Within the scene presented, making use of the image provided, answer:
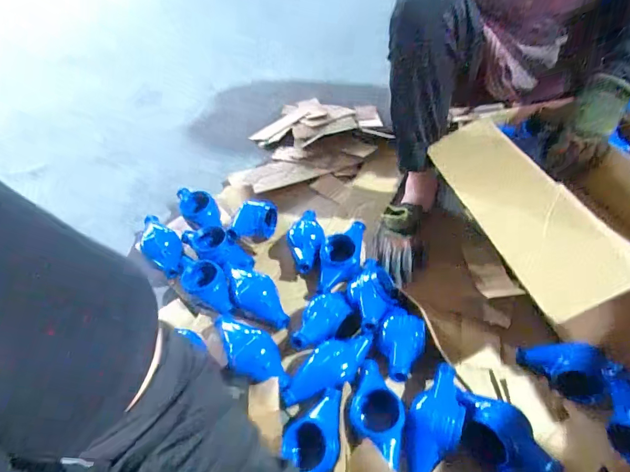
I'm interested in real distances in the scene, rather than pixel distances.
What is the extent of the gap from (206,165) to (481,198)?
2.817ft

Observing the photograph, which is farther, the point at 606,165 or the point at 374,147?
the point at 374,147

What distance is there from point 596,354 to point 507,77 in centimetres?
53.7

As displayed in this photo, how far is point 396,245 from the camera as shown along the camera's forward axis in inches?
32.98

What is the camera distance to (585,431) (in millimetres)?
582

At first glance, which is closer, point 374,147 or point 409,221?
point 409,221

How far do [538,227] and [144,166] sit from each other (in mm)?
1204

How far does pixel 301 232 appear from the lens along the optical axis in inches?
35.21

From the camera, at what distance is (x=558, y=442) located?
0.592 m

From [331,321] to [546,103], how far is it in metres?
0.653

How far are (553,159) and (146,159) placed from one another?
1229 mm

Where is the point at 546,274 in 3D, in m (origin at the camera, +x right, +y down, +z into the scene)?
(0.356, 0.060, 0.577)

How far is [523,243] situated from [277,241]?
557 mm

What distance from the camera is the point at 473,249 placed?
0.812m

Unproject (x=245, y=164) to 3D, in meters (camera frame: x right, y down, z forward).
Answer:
(-0.209, -0.215, 1.221)

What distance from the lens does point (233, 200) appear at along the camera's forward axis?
3.668 feet

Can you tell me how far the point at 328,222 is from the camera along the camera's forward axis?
103.2 cm

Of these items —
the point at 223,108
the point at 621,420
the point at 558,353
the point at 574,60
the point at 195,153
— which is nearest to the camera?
the point at 621,420

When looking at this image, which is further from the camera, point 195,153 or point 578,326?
point 195,153

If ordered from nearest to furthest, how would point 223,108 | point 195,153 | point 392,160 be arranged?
1. point 392,160
2. point 195,153
3. point 223,108

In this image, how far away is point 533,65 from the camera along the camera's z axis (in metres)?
0.807

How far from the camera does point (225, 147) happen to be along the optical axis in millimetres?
1348

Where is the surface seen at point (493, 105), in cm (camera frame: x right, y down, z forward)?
(42.3, -30.8, 91.6)
